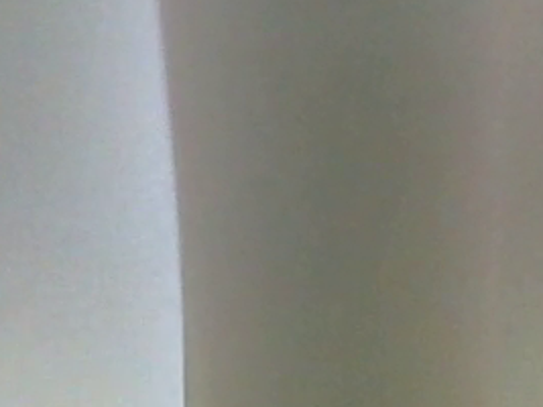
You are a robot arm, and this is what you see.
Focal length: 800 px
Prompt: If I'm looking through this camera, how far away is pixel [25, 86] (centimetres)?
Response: around 8.8 centimetres

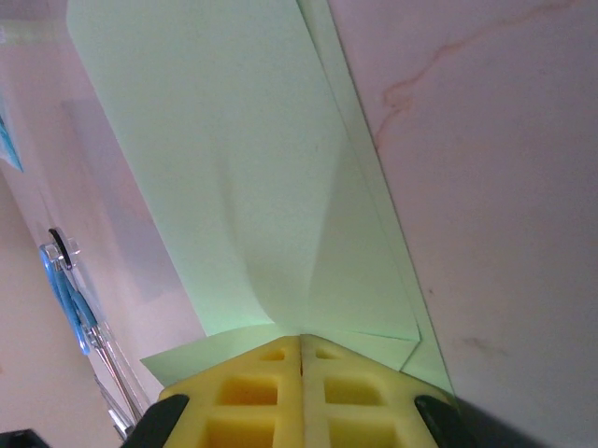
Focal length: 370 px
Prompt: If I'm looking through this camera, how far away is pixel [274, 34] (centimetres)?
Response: around 6.4 centimetres

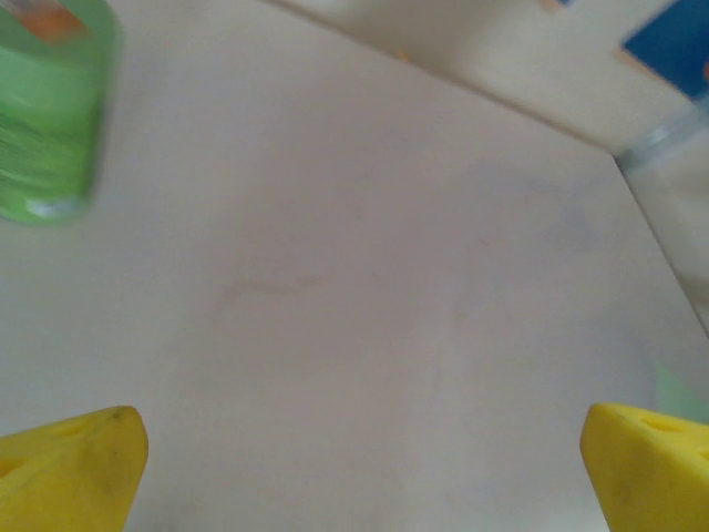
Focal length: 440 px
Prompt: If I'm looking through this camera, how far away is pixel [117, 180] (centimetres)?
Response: around 24.6 centimetres

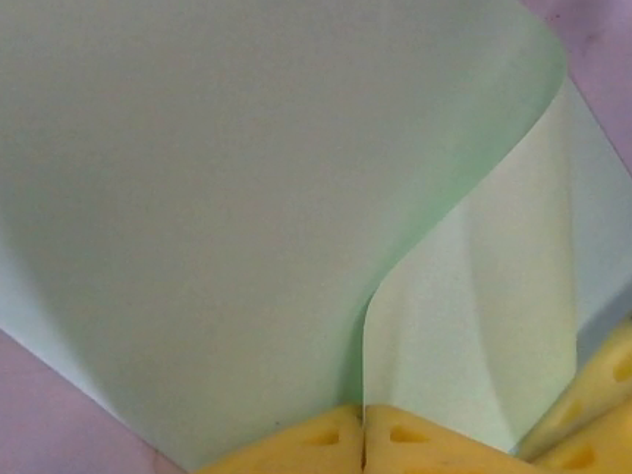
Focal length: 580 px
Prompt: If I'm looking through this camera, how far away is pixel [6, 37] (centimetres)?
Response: around 7.4 centimetres

